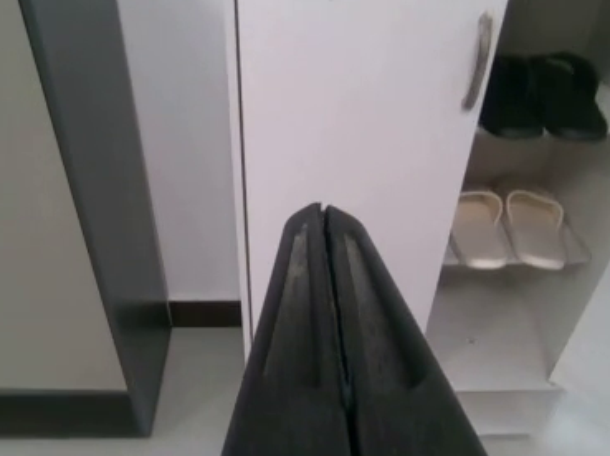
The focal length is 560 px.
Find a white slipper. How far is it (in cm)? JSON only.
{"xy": [533, 209], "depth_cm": 80.4}
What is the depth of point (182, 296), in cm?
107.3
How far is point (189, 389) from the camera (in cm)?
100.7
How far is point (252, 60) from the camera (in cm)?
50.4
